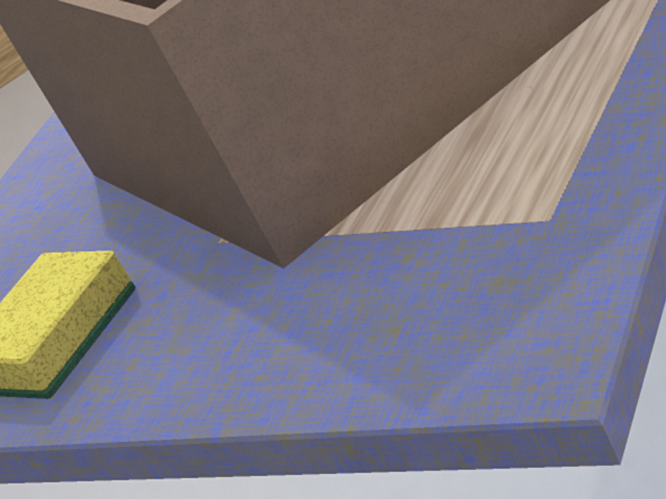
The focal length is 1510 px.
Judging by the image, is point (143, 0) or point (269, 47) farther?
point (143, 0)

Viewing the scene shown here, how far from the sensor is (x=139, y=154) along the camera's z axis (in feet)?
3.130

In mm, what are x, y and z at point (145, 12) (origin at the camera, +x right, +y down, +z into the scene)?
(-100, -126, 803)

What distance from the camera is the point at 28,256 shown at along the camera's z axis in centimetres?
102.5

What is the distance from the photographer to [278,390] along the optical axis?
784 mm

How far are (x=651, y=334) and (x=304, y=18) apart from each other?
264 mm

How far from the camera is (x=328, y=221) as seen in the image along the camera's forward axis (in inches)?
34.80

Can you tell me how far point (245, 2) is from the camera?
816 mm

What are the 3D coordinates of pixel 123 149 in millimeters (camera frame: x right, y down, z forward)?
(-136, -65, 976)

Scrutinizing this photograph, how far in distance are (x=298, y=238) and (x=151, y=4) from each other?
0.271 m

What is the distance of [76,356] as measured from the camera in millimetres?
886

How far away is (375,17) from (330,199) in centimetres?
10.8

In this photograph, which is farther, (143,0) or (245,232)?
(143,0)

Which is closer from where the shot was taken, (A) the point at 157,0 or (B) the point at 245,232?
(B) the point at 245,232

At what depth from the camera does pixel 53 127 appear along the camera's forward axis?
3.883ft

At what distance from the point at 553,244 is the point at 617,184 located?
5.2 cm

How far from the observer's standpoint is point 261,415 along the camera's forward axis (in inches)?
30.42

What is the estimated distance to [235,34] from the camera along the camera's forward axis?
0.818 meters

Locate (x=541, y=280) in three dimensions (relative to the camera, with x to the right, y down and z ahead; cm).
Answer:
(10.6, 1.6, 76.4)

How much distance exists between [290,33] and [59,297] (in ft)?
0.693

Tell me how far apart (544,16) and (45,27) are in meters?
0.311

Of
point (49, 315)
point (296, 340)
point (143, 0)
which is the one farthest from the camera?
point (143, 0)

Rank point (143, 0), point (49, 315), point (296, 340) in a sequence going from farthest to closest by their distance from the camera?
point (143, 0) > point (49, 315) > point (296, 340)
